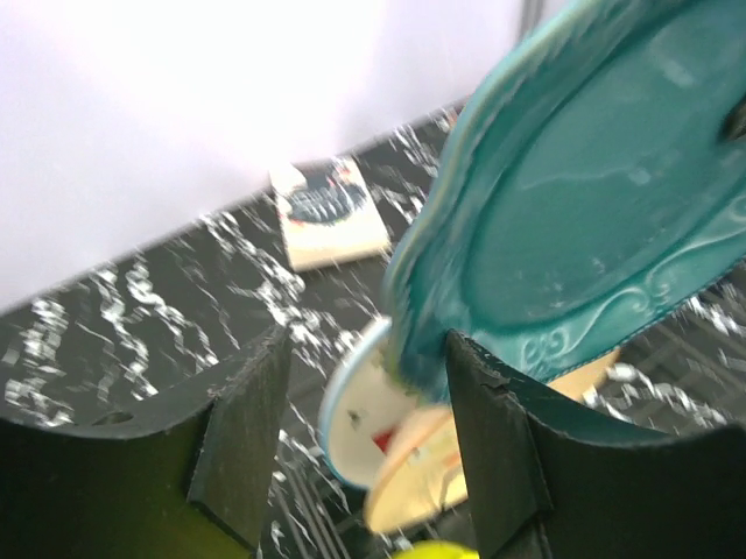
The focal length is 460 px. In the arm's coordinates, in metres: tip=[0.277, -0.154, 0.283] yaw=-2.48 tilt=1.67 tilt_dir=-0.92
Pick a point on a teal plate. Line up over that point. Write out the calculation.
Teal plate: pixel (584, 209)
Going straight down, the gripper lands: below the picture
Gap right in the picture ≈ 0.075 m
Gap up in the picture ≈ 0.034 m
Picture right, in the arm's axes = (cos(yaw), sin(yaw)) = (cos(-2.48), sin(-2.48)) = (-0.789, -0.614)
Picture up, in the arm's axes = (-sin(yaw), cos(yaw)) = (0.614, -0.789)
Move = gap right × picture right + gap up × picture up = 0.075 × (-0.789, -0.614) + 0.034 × (0.614, -0.789) = (-0.038, -0.073) m
New position = tip + move = (0.277, -0.154) + (-0.038, -0.073) = (0.239, -0.227) m
Distance to move = √((-0.038)² + (-0.073)²) = 0.082 m
Lined up before moving (within 0.02 m)? 0.082 ≥ 0.02, so no
